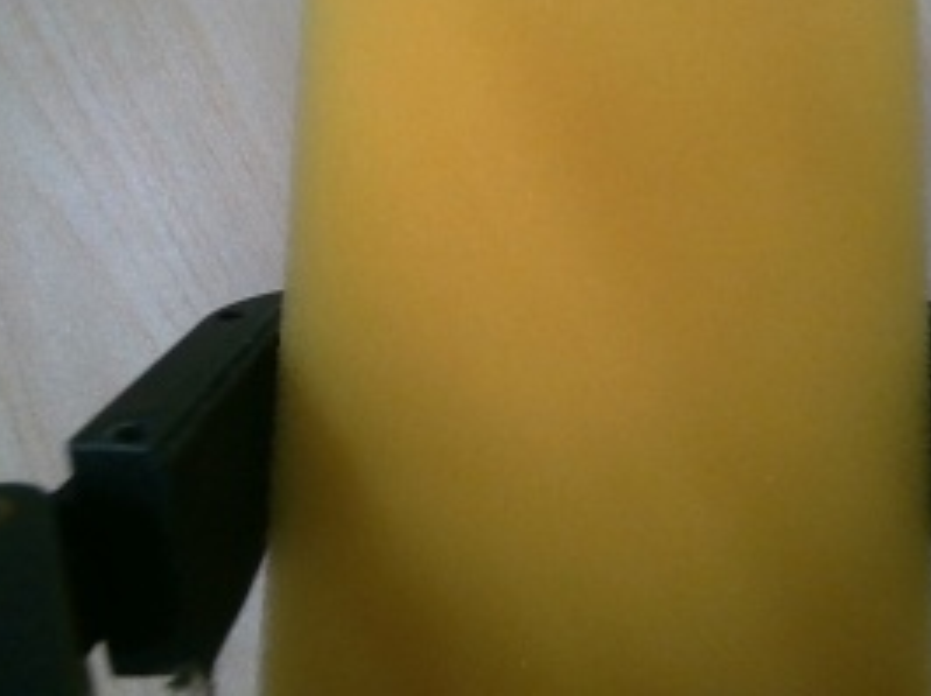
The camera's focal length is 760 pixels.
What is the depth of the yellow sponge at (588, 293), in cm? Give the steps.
True size ≈ 6.7 cm
Opposite edges: (288, 293), (922, 293)
Size in pixels = 922 - 288 = 634 px
Distance = focal length * true size / size in pixels = 760 * 6.7 / 634 = 8.0 cm
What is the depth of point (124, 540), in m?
0.06
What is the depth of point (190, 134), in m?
0.12
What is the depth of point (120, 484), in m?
0.06
